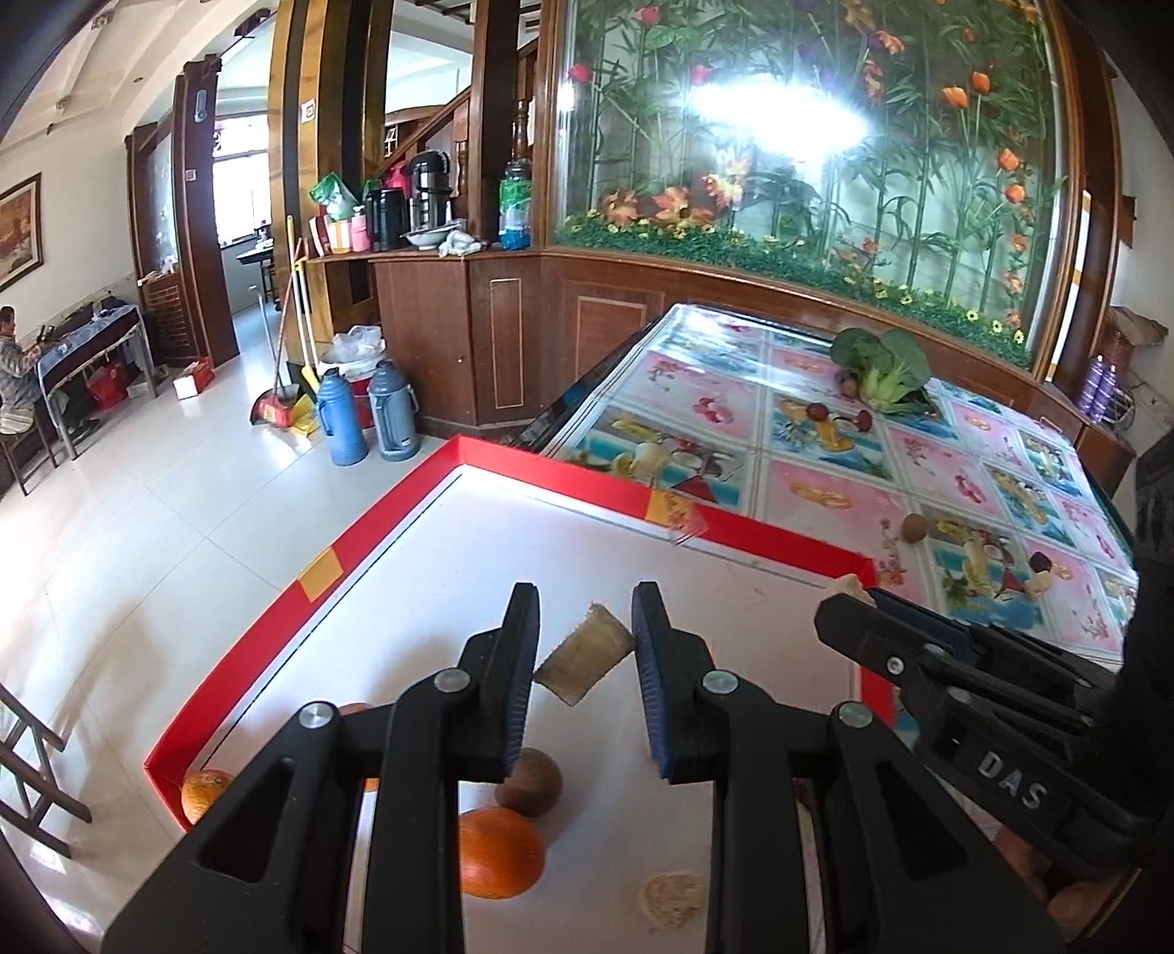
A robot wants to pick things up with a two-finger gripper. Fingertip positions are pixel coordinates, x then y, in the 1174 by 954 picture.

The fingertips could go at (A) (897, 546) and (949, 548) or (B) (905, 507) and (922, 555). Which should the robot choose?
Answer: B

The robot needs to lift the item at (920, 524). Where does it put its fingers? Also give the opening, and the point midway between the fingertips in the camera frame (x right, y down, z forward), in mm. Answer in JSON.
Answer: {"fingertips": [[883, 519], [940, 538]], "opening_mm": 56, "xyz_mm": [245, 33, 269]}

